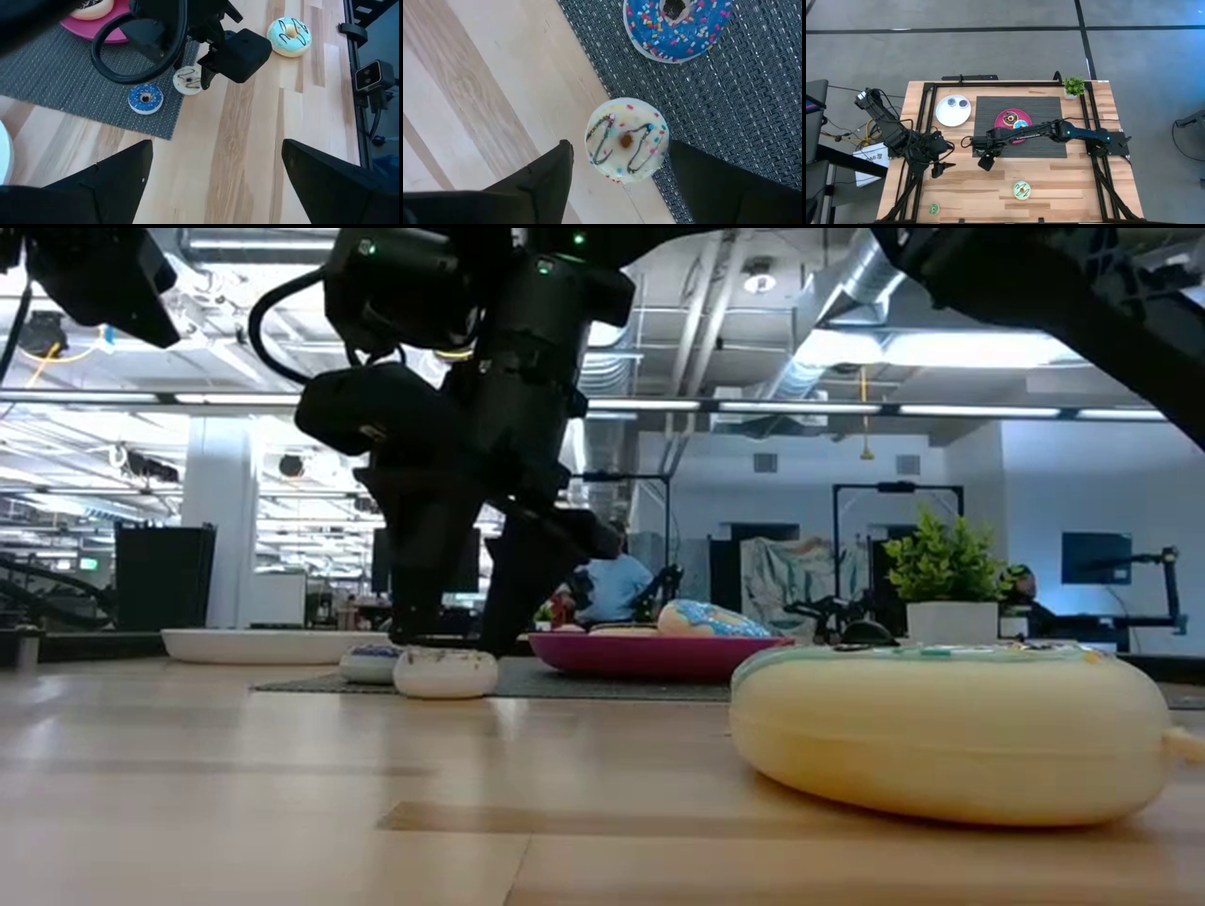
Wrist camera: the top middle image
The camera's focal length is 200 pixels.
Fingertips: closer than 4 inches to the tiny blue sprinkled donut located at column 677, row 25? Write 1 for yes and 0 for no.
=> 1
